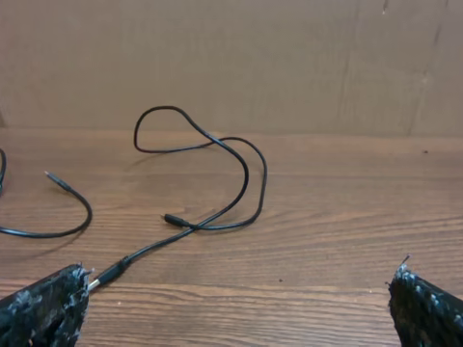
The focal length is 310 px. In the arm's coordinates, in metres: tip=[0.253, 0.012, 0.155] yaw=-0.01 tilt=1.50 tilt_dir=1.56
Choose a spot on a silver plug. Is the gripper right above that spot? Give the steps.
Silver plug: at (99, 280)
Spot straight below the gripper: below the picture
Gap right in the picture ≈ -0.133 m
Gap up in the picture ≈ 0.140 m
Picture right, in the arm's axes = (cos(yaw), sin(yaw)) = (cos(-0.01), sin(-0.01)) = (1.000, -0.010)
Picture up, in the arm's axes = (-sin(yaw), cos(yaw)) = (0.010, 1.000)
Move = gap right · picture right + gap up · picture up = -0.133 · (1.000, -0.010) + 0.140 · (0.010, 1.000) = (-0.132, 0.141) m
Target = tip + move = (0.253, 0.012) + (-0.132, 0.141) = (0.121, 0.153) m
Length of the move = √((-0.132)² + 0.141²) = 0.193 m
Lined up (within 0.02 m)? 0.193 ≥ 0.02, so no
